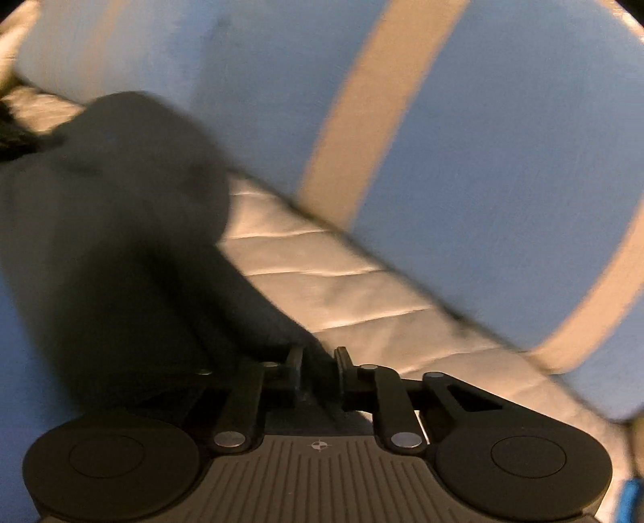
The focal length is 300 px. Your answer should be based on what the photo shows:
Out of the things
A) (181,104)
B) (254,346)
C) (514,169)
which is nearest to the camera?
(254,346)

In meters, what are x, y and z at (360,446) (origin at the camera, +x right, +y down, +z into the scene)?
(0.008, 0.034, 0.055)

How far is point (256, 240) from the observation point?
208mm

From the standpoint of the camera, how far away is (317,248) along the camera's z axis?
0.22m

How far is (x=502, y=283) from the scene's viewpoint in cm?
16.8

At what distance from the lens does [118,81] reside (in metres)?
0.22

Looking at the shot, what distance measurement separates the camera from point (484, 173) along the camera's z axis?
148mm

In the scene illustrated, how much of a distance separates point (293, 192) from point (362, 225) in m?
0.06

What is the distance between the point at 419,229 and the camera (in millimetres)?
180

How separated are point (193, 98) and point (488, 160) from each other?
0.24m

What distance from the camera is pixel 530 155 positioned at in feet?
0.43

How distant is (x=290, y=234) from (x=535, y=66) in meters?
0.21

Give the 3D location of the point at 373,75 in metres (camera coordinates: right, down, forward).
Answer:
(0.032, -0.126, 0.151)

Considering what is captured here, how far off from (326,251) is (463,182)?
10.6 cm

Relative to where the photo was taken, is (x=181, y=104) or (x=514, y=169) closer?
(x=514, y=169)

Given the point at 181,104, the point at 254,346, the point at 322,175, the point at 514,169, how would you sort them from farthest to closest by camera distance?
1. the point at 181,104
2. the point at 322,175
3. the point at 514,169
4. the point at 254,346

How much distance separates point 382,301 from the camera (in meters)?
0.20

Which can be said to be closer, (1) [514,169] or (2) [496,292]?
(1) [514,169]

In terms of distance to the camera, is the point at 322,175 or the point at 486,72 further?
the point at 322,175

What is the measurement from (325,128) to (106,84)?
0.941ft

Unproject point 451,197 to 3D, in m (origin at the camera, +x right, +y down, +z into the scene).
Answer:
(0.078, -0.049, 0.163)

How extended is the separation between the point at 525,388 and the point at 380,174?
0.18 m

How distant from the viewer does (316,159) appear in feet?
0.62
